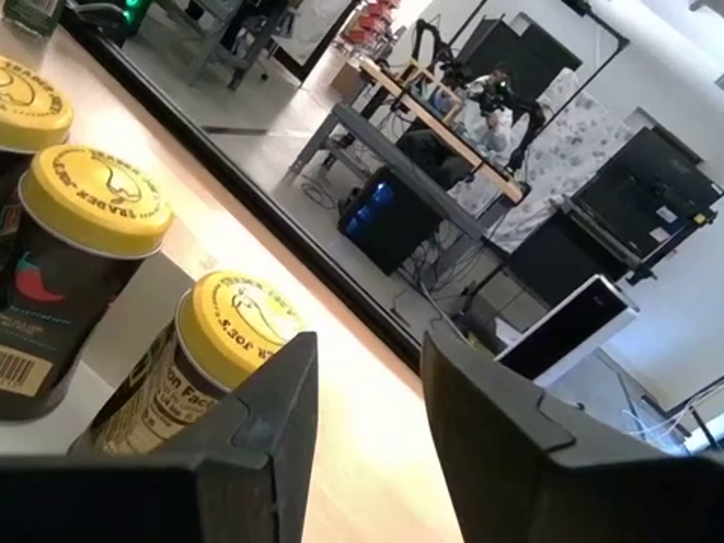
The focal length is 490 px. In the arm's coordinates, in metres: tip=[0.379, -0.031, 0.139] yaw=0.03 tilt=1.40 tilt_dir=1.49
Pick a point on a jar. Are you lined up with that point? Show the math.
Jar: pixel (95, 220)
Where the gripper would land if lowered vertically: below the image
Error right in the image ≈ -0.073 m
Error up in the image ≈ 0.058 m
Image right, in the arm's axes = (cos(yaw), sin(yaw)) = (cos(0.03), sin(0.03)) = (1.000, 0.030)
Image up, in the arm's axes = (-sin(yaw), cos(yaw)) = (-0.030, 1.000)
Move = error right × image right + error up × image up = -0.073 × (1.000, 0.030) + 0.058 × (-0.030, 1.000) = (-0.075, 0.056) m
Target = tip + move = (0.379, -0.031) + (-0.075, 0.056) = (0.304, 0.025) m
Length of the move = √((-0.075)² + 0.056²) = 0.094 m
Lined up (within 0.02 m)? 0.094 ≥ 0.02, so no
